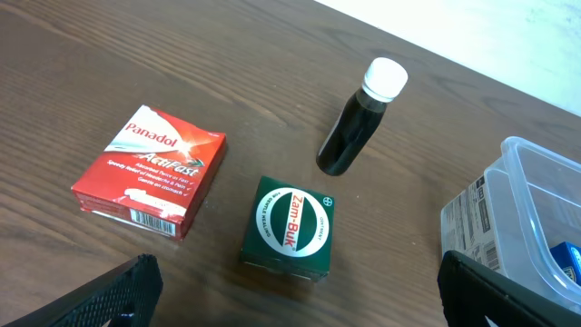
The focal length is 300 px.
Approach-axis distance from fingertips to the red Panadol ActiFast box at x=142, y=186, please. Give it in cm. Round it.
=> Still 10cm.
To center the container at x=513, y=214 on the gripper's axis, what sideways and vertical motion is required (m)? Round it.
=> Shift 0.16m to the right and 0.05m down.
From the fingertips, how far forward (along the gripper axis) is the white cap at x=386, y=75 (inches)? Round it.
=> Roughly 6in.
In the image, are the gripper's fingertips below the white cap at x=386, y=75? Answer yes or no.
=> Yes.
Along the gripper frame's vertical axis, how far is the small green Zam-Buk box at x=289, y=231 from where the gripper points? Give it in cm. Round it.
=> It's 6cm down in the gripper's frame.
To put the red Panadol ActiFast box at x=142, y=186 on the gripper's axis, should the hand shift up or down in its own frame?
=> The gripper should go down.
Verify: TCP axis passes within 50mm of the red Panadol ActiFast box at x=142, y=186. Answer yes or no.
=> No.
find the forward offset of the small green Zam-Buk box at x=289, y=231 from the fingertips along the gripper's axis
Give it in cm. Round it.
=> Around 10cm to go.
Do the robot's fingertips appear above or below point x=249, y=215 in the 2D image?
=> In the 2D image, the robot's fingertips are below point x=249, y=215.
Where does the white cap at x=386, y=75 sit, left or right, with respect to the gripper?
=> My answer: right.
